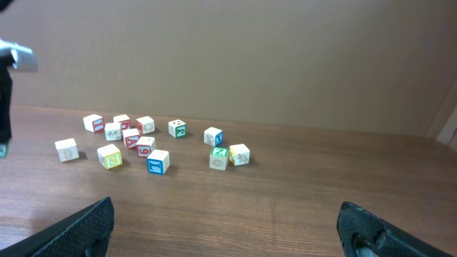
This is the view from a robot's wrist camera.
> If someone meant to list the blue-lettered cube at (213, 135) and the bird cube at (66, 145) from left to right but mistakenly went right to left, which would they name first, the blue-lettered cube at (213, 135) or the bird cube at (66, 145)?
The blue-lettered cube.
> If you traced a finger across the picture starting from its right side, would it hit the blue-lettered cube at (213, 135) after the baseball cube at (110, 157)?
No.
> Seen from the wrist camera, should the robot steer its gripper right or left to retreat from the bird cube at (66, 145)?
Right.
